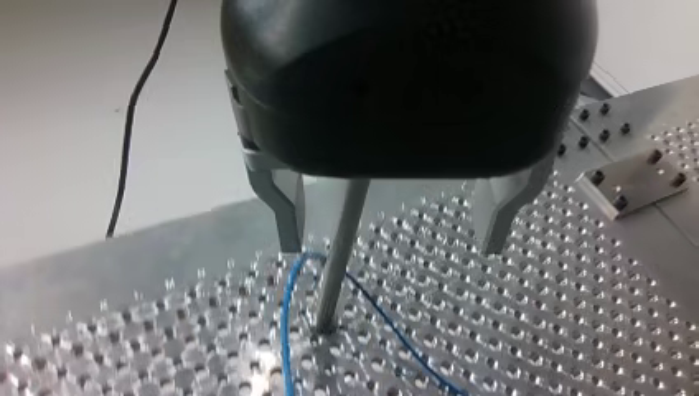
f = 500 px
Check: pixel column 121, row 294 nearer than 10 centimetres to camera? no
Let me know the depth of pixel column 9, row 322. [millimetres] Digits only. 298
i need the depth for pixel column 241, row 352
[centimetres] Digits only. 30.9
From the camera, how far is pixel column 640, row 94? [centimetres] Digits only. 54.3
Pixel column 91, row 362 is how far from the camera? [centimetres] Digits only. 29.2
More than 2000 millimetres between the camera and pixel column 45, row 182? no
